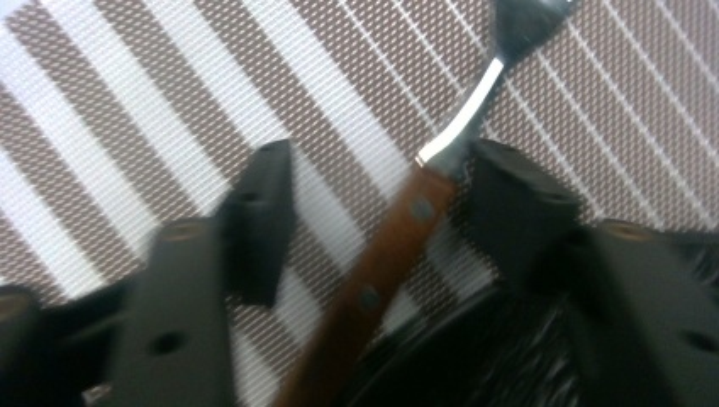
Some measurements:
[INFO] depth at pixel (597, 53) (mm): 108
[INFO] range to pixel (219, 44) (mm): 105
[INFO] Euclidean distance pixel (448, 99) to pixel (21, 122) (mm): 122
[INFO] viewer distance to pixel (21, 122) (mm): 103
